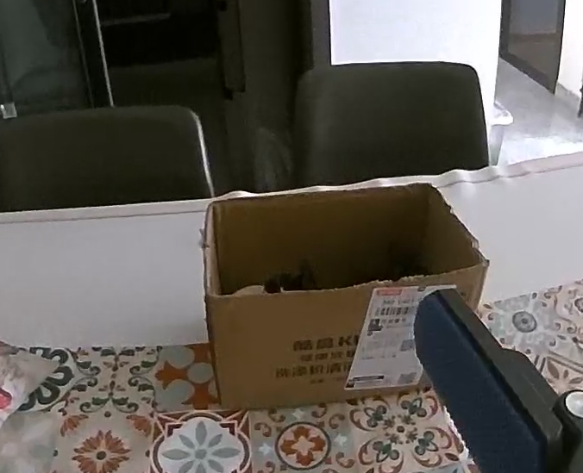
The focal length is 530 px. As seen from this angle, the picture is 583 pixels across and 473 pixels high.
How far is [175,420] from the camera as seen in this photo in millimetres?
491

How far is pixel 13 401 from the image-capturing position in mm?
464

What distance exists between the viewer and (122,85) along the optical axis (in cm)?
272.4

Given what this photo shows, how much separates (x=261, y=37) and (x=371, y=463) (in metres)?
1.530

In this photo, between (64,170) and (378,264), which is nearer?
(378,264)

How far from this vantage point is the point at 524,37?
3571 millimetres

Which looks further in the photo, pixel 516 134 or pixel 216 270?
pixel 516 134

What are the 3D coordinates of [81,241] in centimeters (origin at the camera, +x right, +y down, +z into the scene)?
(-29.9, 1.3, 72.2)

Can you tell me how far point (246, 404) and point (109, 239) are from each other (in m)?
0.354

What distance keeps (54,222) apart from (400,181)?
0.542 meters

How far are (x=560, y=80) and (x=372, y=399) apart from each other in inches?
119.70

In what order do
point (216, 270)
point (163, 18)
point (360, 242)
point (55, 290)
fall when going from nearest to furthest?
point (216, 270), point (360, 242), point (55, 290), point (163, 18)

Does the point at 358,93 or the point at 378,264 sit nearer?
the point at 378,264

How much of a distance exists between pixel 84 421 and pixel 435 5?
153.0 centimetres

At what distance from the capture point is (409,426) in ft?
1.589

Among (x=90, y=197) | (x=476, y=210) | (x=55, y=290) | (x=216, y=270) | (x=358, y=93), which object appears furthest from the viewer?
(x=358, y=93)

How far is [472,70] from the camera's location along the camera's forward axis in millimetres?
972

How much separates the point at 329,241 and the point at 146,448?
0.282 m

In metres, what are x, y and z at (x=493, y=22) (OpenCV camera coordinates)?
(0.707, -0.677, 1.593)

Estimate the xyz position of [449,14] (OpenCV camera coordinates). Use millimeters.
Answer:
(532, -683, 1547)

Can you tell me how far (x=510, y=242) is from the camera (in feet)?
2.299

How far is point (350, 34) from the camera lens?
5.018 feet

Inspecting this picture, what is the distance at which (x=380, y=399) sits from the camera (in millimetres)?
513
